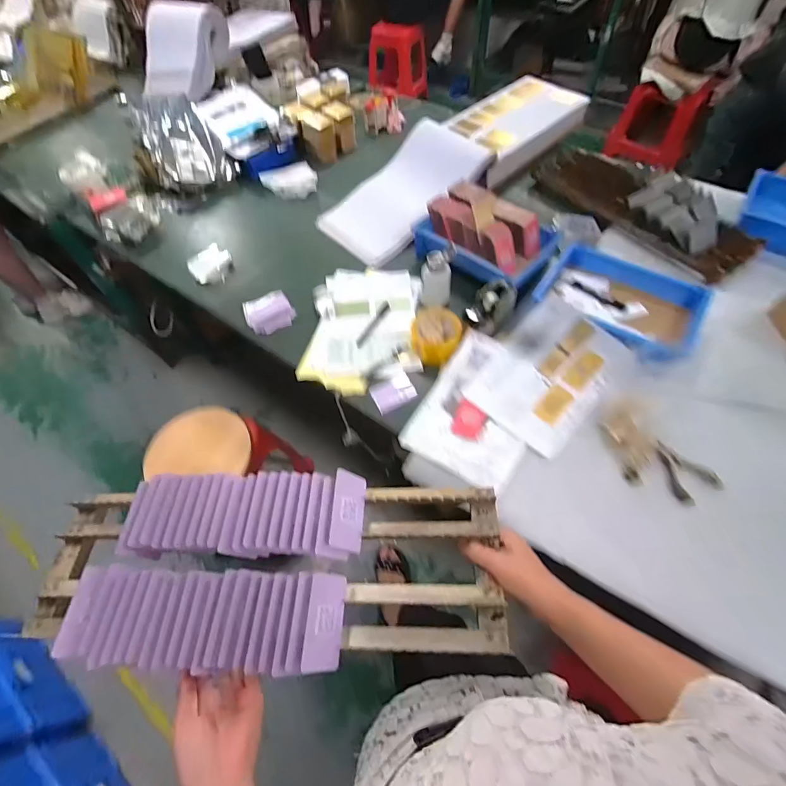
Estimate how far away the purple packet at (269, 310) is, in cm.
94.8
